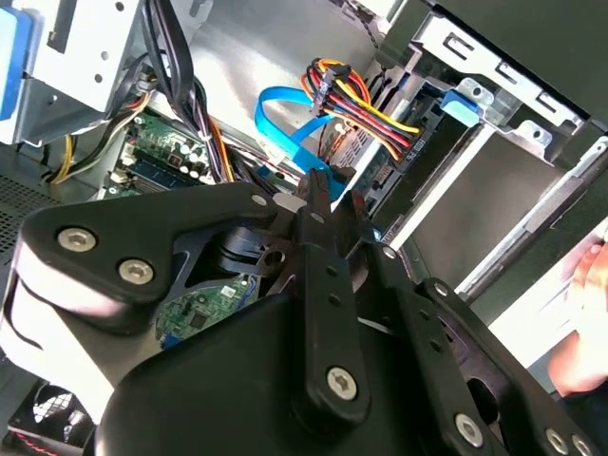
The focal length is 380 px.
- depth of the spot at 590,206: 16.7 centimeters
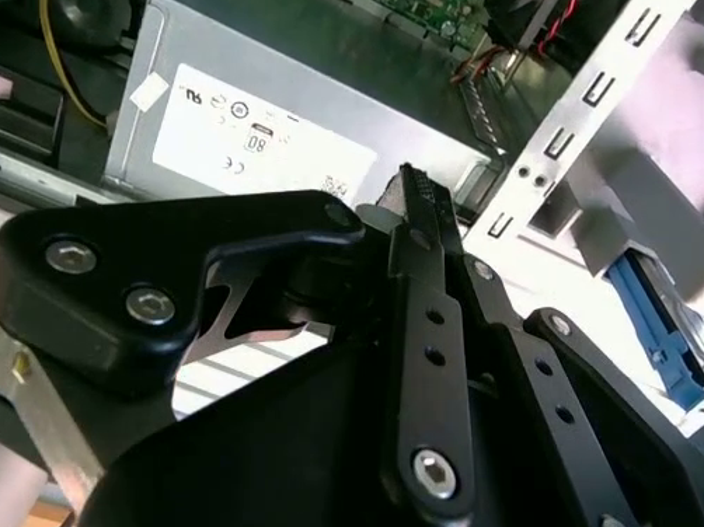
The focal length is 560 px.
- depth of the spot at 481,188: 21.3 centimeters
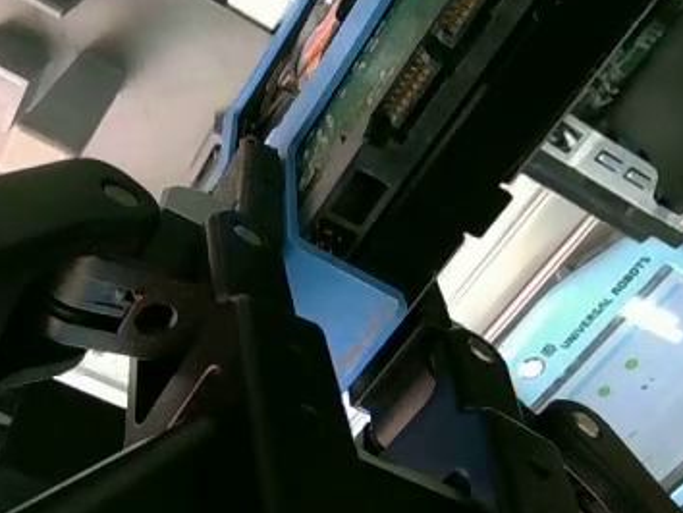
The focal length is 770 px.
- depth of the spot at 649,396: 56.3 centimeters
